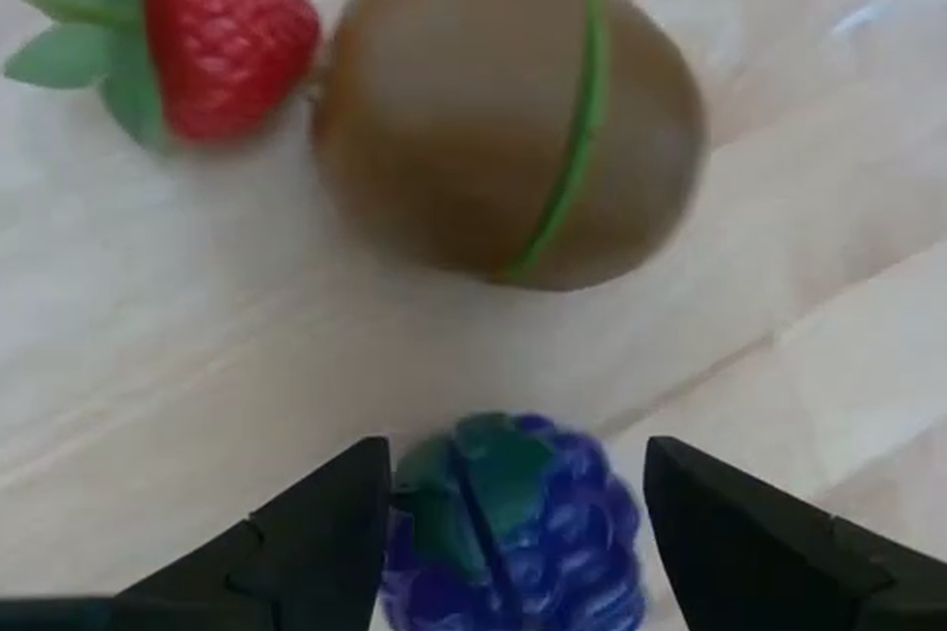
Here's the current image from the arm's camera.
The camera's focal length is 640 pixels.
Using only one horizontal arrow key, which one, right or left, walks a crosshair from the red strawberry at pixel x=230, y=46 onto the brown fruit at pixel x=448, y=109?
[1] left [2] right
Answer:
[2]
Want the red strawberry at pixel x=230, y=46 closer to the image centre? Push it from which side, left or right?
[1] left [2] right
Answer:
[1]
